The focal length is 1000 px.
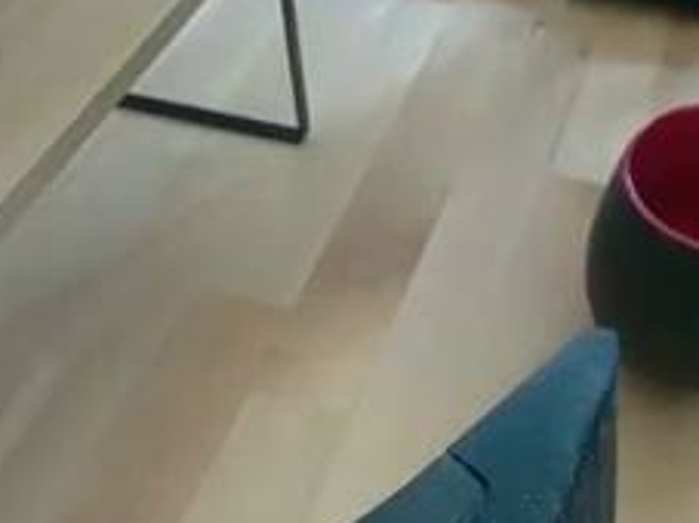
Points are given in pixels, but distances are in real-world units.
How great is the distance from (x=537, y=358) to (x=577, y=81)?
0.690 feet

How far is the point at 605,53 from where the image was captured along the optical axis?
0.616m

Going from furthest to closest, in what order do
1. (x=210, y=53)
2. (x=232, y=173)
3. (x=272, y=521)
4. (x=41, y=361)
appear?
(x=210, y=53)
(x=232, y=173)
(x=41, y=361)
(x=272, y=521)

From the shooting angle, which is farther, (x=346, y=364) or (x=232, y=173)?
(x=232, y=173)

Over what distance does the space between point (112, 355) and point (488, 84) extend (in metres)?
0.261

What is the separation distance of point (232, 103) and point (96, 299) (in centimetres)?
15.0

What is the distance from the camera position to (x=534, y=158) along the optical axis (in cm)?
55.7

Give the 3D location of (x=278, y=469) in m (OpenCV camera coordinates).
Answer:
(-0.026, 0.086, 0.443)

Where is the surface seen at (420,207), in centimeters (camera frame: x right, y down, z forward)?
(3.9, -2.9, 53.7)

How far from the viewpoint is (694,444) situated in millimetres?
428

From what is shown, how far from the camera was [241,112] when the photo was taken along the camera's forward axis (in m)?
0.599

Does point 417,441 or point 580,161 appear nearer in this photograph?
point 417,441

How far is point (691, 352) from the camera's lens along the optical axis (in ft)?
1.321

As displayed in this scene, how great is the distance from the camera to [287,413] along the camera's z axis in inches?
18.14

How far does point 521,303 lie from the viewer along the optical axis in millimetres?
489

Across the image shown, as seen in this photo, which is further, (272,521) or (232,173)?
(232,173)

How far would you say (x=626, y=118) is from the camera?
22.58 inches

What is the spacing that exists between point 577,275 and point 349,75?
0.665 ft

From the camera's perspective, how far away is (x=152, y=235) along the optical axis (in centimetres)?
53.9

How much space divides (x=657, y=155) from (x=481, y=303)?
12.1cm

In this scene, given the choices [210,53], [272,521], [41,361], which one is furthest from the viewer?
[210,53]

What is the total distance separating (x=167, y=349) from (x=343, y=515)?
0.393 feet

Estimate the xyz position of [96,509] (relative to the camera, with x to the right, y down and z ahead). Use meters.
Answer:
(-0.096, 0.098, 0.441)
